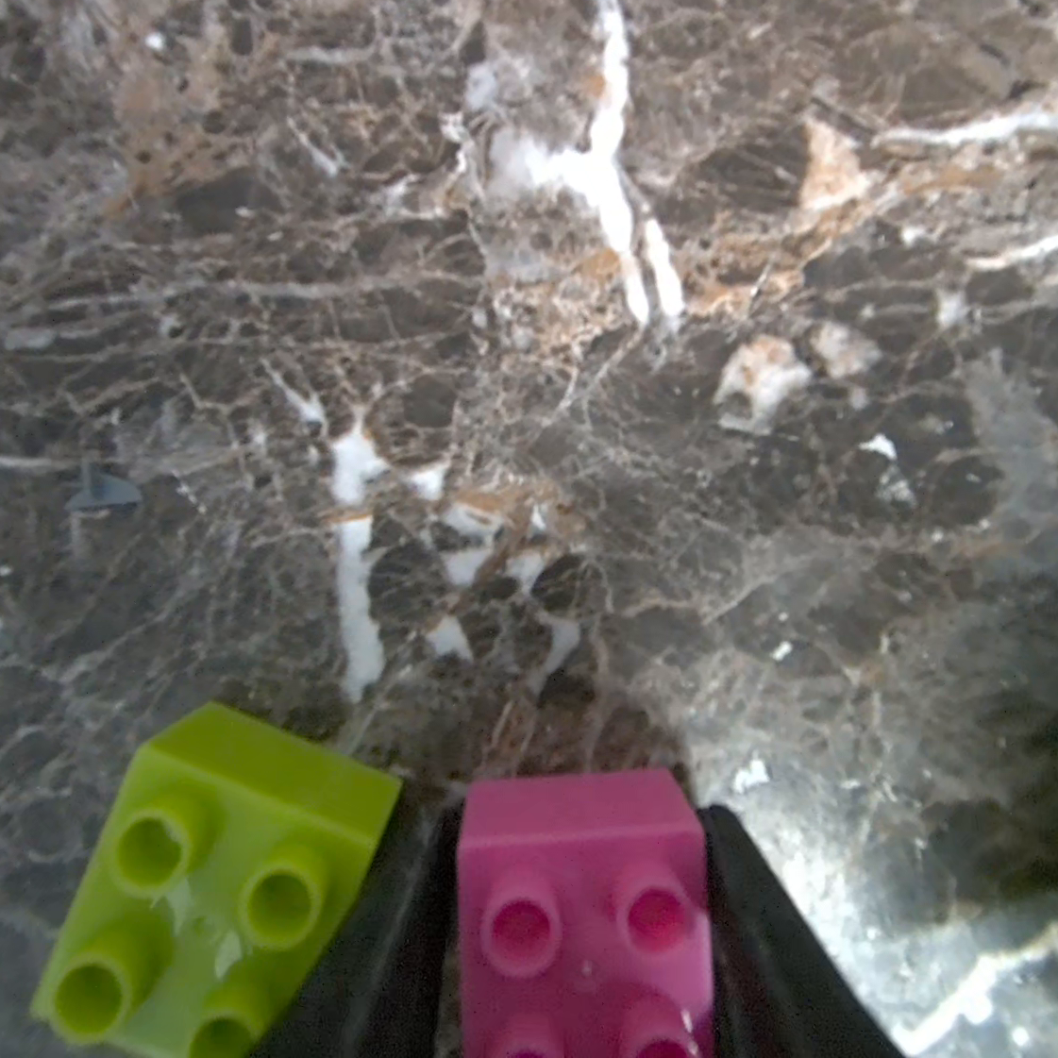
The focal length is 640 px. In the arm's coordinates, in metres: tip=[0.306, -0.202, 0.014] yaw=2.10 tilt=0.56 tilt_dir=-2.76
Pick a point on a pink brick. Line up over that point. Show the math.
Pink brick: pixel (583, 905)
Going straight down, the gripper lands at: (562, 834)
Gap right in the picture ≈ 0.001 m
Gap up in the picture ≈ -0.001 m
Picture right, in the arm's axes = (cos(yaw), sin(yaw)) = (cos(2.10), sin(2.10)) = (-0.505, 0.863)
Picture up, in the arm's axes = (-sin(yaw), cos(yaw)) = (-0.863, -0.505)
Move = gap right × picture right + gap up × picture up = 0.001 × (-0.505, 0.863) + (-0.001) × (-0.863, -0.505) = (0.000, 0.001) m
Goal = tip + move = (0.306, -0.202) + (0.000, 0.001) = (0.306, -0.201) m
Length of the move = √(0.000² + 0.001²) = 0.001 m
Lined up before the move (within 0.02 m)? 0.001 < 0.02, so yes
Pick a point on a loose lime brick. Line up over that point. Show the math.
Loose lime brick: pixel (211, 887)
Going straight down, the gripper lands at: (562, 834)
Gap right in the picture ≈ -0.044 m
Gap up in the picture ≈ 0.002 m
Picture right, in the arm's axes = (cos(yaw), sin(yaw)) = (cos(2.10), sin(2.10)) = (-0.505, 0.863)
Picture up, in the arm's axes = (-sin(yaw), cos(yaw)) = (-0.863, -0.505)
Move = gap right × picture right + gap up × picture up = -0.044 × (-0.505, 0.863) + 0.002 × (-0.863, -0.505) = (0.020, -0.039) m
Goal = tip + move = (0.306, -0.202) + (0.020, -0.039) = (0.326, -0.241) m
Length of the move = √(0.020² + (-0.039)²) = 0.044 m
Lined up before the move (within 0.02 m)? 0.044 ≥ 0.02, so no
